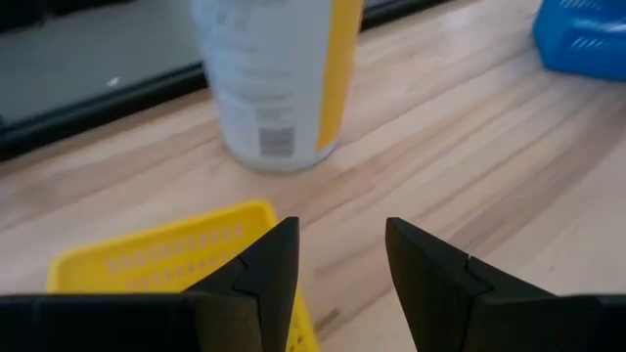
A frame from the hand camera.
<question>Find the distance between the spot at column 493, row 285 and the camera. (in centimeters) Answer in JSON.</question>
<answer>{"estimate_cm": 6.1}</answer>
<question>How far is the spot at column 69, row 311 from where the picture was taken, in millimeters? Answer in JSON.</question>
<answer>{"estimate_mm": 35}</answer>
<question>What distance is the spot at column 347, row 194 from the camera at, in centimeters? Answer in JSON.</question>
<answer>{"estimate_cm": 25.5}</answer>
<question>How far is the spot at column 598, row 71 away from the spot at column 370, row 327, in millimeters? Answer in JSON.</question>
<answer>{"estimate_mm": 388}</answer>
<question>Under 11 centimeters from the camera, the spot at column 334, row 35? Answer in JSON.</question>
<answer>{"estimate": false}</answer>
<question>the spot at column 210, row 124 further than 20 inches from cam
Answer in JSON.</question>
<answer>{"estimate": false}</answer>
